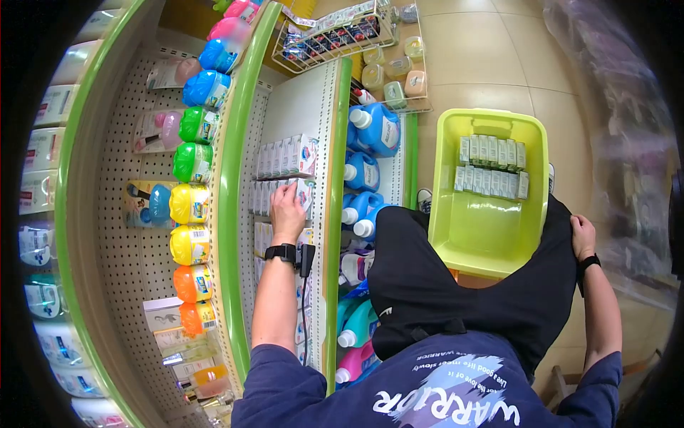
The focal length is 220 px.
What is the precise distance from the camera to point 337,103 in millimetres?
502

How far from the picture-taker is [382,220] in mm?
540

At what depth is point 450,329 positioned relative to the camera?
320mm

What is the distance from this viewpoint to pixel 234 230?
0.976ft

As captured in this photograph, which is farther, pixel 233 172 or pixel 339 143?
pixel 339 143

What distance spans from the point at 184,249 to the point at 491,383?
1.579 feet

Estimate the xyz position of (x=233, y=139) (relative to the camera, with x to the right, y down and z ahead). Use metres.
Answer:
(-0.189, -0.132, 0.289)

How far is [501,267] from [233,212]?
0.74m

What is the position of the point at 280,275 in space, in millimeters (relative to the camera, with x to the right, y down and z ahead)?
(-135, 95, 379)

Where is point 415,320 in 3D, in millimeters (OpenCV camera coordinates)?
(113, 175, 361)

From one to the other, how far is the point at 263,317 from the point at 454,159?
85.7 cm

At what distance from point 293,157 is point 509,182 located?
76.0 cm

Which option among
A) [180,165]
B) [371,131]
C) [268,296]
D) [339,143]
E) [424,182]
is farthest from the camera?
[424,182]

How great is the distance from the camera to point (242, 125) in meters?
0.29

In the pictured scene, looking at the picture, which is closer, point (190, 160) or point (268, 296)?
point (190, 160)

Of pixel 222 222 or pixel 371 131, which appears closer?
pixel 222 222

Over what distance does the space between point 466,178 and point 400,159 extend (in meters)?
0.27

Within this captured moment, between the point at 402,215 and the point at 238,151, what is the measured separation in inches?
15.36

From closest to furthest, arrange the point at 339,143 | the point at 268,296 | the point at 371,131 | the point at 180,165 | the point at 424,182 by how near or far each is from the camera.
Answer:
the point at 180,165
the point at 268,296
the point at 339,143
the point at 371,131
the point at 424,182

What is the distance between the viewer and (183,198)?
263mm

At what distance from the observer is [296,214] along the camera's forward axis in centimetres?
43.2

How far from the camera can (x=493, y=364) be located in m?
0.20

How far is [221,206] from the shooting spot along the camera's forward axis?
289 mm
